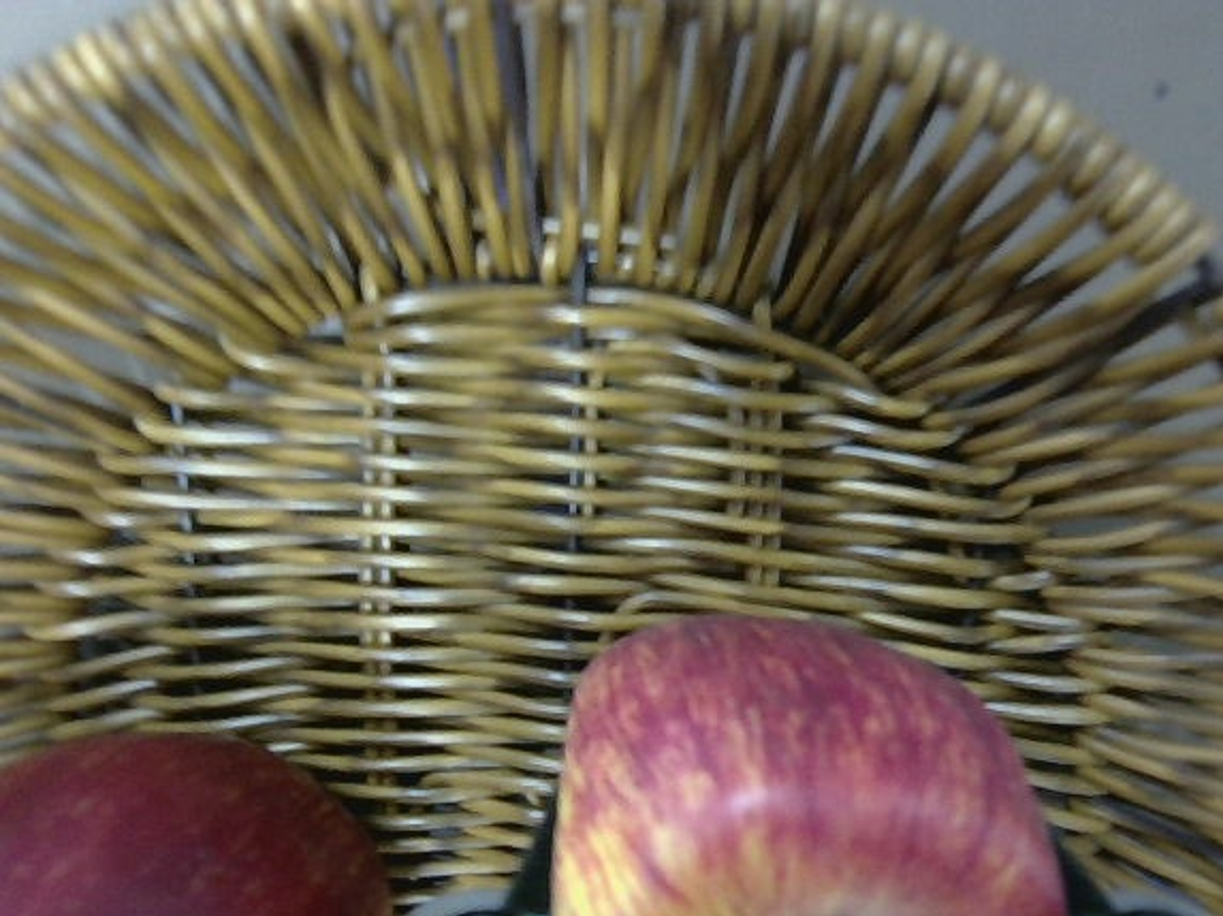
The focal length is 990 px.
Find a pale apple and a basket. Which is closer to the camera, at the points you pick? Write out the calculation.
Pale apple: at (803, 833), depth ≈ 10.2 cm
Basket: at (457, 342), depth ≈ 15.2 cm
Comparison: 10.2 < 15.2
Closer: pale apple
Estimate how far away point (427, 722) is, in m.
0.170
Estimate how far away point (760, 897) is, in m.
0.103
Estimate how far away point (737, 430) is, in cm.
15.6
